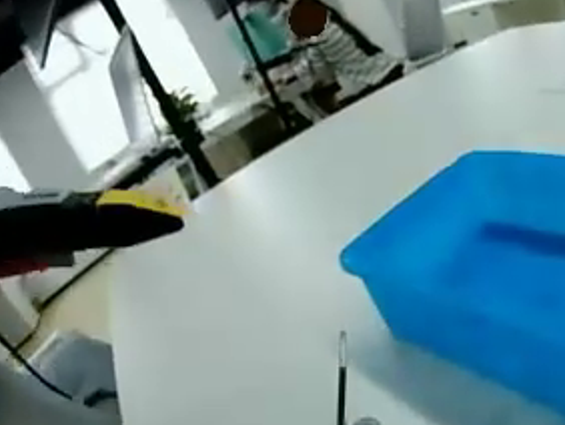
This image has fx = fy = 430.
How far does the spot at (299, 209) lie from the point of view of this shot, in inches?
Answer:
18.1 inches.
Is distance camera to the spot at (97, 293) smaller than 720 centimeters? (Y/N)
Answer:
Y.
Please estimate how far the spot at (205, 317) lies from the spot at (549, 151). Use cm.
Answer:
33.1 centimeters.
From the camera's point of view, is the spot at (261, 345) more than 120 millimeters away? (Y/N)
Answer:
Y.
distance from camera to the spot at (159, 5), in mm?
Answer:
3943 millimeters.
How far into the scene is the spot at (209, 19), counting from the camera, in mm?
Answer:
4129 millimeters.
